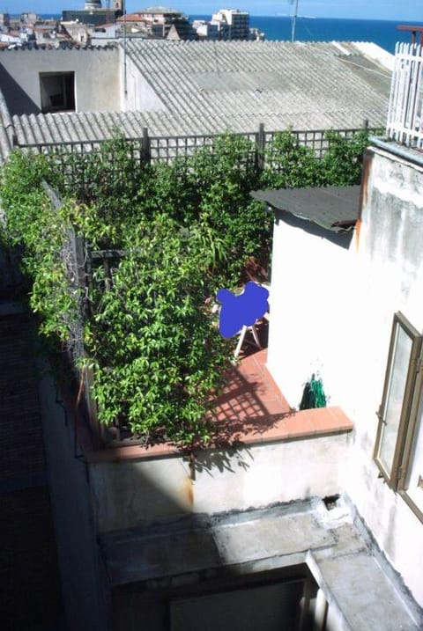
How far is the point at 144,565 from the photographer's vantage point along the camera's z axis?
534cm

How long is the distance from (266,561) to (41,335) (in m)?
2.89

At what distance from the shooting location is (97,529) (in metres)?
5.51

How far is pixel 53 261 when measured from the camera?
544cm

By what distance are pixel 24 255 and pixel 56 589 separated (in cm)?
476

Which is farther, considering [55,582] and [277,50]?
[277,50]

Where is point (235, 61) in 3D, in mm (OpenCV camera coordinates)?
(605, -6354, 15984)

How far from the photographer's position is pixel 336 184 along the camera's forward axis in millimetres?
10172

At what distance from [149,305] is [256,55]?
13.3 meters

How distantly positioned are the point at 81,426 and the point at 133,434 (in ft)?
1.81

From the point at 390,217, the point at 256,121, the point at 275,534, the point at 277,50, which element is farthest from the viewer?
the point at 277,50

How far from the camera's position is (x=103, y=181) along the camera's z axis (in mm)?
9562

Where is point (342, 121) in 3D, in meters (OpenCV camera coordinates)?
(2.71, -4.04, 13.29)

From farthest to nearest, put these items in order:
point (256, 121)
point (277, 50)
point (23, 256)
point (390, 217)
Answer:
point (277, 50) > point (256, 121) > point (23, 256) > point (390, 217)

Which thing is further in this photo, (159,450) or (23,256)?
(23,256)

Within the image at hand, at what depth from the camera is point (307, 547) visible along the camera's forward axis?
5574mm

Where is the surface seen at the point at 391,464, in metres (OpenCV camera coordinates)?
(1.41, 1.16, 5.00)

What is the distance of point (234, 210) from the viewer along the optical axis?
9852mm

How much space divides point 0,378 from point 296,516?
4.15 metres

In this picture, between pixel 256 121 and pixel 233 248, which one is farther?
pixel 256 121

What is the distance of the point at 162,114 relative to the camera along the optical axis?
12.9m

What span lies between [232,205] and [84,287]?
5.27 metres

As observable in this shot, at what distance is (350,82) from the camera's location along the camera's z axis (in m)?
15.7
